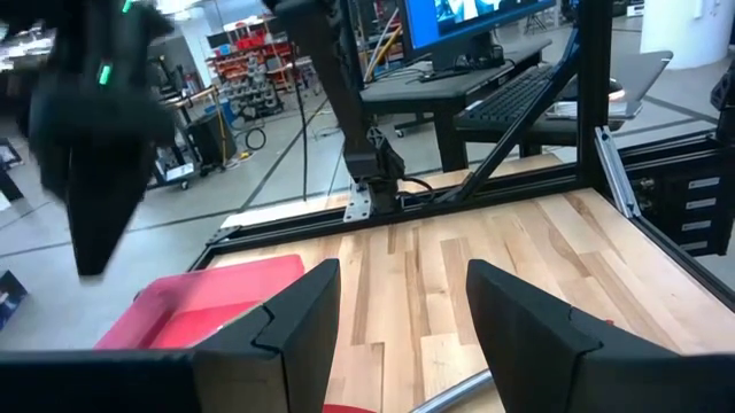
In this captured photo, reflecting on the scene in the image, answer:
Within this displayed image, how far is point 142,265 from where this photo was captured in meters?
2.658

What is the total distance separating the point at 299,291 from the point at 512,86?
0.994m

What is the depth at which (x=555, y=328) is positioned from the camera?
0.066 meters

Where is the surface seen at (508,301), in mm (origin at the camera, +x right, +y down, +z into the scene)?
(30, 20, 80)

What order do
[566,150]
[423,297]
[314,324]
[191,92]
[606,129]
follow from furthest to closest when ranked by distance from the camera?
[191,92]
[566,150]
[606,129]
[423,297]
[314,324]

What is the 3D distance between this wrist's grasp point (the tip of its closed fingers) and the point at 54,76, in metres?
0.262

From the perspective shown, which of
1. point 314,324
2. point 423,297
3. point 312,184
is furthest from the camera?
point 312,184

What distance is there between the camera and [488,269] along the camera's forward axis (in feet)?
0.318

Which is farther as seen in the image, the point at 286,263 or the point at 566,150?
the point at 566,150

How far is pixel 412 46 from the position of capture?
2.930ft

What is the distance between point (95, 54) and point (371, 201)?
503mm

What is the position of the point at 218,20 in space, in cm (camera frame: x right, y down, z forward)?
(-197.0, -246.3, 477.9)

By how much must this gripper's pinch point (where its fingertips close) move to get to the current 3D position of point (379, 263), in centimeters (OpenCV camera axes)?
(0.4, 6.6, 48.4)

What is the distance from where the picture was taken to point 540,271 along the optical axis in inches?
19.25

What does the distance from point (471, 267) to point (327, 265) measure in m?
0.040

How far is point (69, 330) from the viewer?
2161mm

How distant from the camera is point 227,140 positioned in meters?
4.401

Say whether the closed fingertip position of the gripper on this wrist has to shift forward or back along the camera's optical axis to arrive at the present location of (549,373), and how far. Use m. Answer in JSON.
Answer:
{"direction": "back", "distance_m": 0.043}

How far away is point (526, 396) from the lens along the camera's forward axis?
0.244 ft

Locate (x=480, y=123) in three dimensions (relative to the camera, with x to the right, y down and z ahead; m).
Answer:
(0.233, -0.184, 0.790)

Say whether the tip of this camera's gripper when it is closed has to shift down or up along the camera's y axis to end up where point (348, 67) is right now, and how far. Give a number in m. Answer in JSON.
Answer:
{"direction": "up", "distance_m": 0.232}

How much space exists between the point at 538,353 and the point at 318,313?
4.4cm

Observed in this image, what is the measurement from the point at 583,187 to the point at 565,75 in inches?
7.77

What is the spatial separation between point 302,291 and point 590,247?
0.530 metres

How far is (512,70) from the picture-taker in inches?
39.90

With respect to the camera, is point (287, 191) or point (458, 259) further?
point (287, 191)
